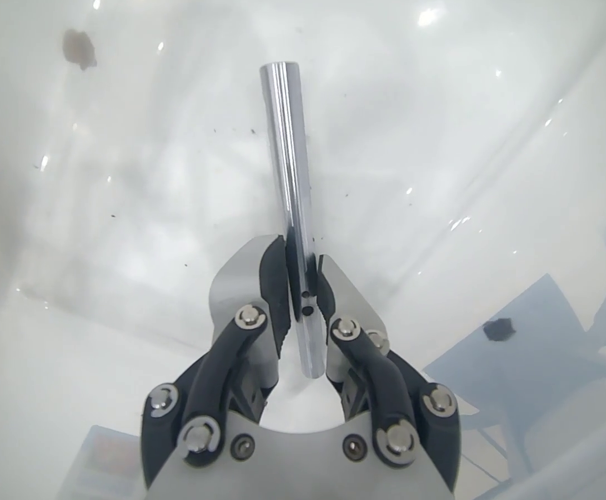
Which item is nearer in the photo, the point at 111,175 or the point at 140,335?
the point at 111,175

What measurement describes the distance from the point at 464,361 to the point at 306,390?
125 millimetres

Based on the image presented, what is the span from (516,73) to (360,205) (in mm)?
91

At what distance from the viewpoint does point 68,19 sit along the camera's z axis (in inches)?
3.60

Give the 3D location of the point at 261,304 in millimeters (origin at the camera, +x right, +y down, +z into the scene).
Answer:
(-15, 20, 98)

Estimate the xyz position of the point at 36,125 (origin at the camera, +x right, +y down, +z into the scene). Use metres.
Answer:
(-0.118, -0.056, 0.105)

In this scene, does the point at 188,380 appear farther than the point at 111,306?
No

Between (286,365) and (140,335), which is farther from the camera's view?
(286,365)

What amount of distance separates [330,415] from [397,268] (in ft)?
0.43

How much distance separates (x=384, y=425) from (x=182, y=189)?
0.401 feet

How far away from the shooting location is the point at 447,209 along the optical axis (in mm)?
145

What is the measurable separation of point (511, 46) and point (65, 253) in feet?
0.79

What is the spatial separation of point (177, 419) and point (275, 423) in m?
0.16

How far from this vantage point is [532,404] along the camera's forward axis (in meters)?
0.25

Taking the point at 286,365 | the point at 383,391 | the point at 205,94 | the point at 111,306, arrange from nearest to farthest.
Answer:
the point at 383,391, the point at 205,94, the point at 111,306, the point at 286,365

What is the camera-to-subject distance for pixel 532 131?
0.439 ft

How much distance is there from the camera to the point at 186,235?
13.3 centimetres

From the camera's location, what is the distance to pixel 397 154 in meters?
0.13

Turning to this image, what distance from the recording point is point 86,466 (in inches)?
8.05

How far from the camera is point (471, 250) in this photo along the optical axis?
15.6 cm

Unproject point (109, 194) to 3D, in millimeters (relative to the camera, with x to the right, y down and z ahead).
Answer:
(-95, -28, 123)

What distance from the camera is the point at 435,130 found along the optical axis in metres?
0.13

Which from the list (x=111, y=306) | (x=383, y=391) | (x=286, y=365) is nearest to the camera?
(x=383, y=391)
